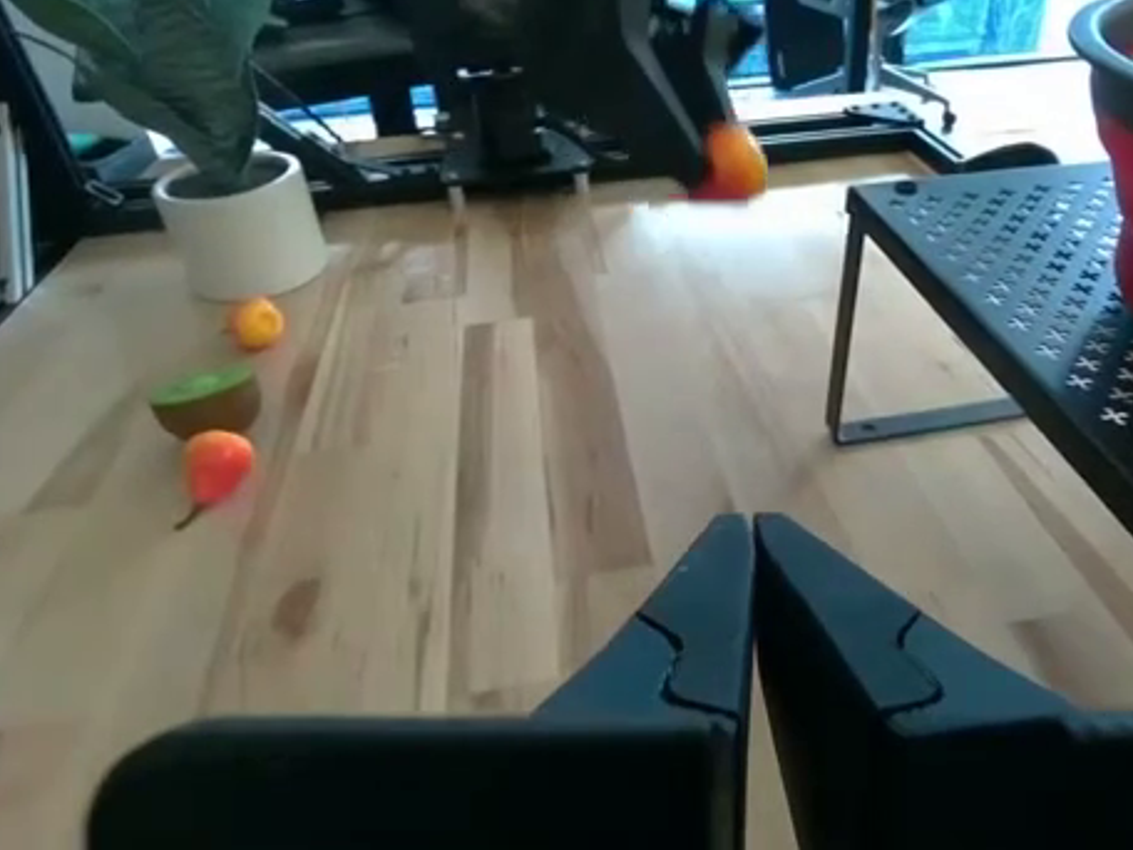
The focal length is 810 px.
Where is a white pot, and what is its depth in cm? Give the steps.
Location: (247, 237)
Opposite edges: (178, 248), (312, 203)
Apparent size = √((312 − 178)² + (248 − 203)²) = 141 px
Real size ≈ 9.2 cm
Distance from the camera = focal length × real size ÷ apparent size = 810 × 9.2 ÷ 141 = 52.9 cm
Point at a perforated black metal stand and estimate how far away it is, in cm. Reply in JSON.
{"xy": [942, 418], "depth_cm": 43.0}
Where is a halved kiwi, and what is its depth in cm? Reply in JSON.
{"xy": [207, 401], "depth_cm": 40.9}
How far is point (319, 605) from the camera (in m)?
0.34
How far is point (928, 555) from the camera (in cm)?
35.4
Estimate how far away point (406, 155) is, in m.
0.74
